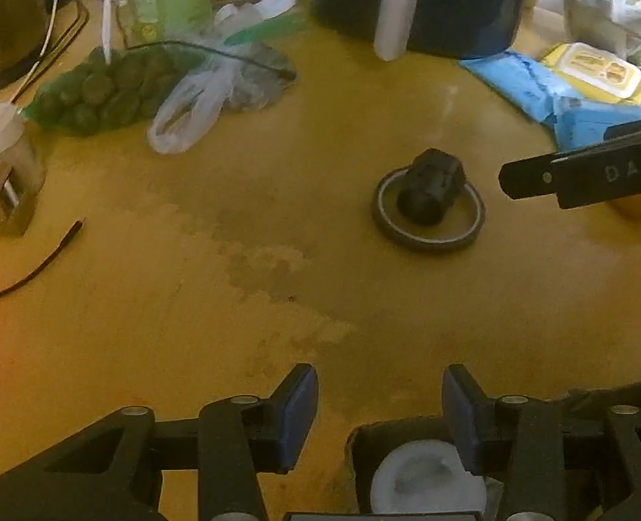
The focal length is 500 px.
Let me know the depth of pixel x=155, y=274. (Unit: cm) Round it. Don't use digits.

Thirty-four centimetres.

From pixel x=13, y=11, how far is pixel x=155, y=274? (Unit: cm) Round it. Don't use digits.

Thirty-nine centimetres.

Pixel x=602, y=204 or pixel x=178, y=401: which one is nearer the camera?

Pixel x=178, y=401.

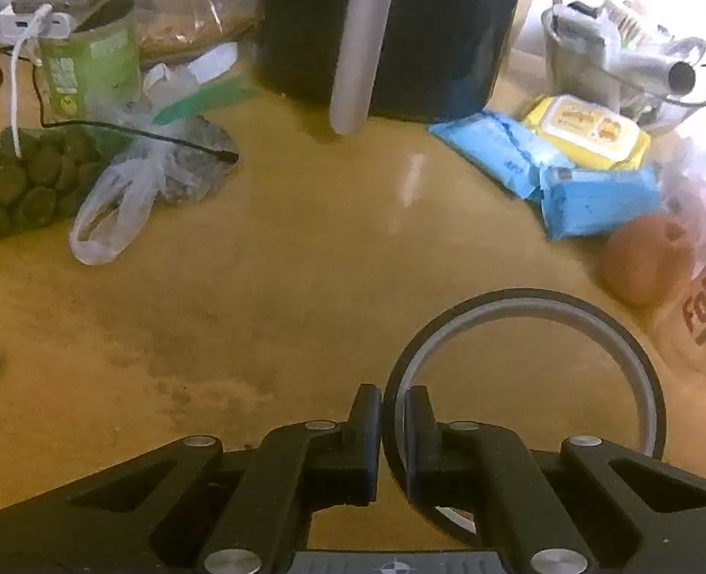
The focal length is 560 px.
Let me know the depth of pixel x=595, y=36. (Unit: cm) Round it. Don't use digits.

Forty-six centimetres.

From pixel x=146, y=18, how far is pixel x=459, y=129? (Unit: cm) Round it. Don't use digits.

Thirty-eight centimetres.

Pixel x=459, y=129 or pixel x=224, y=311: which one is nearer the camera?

Pixel x=224, y=311.

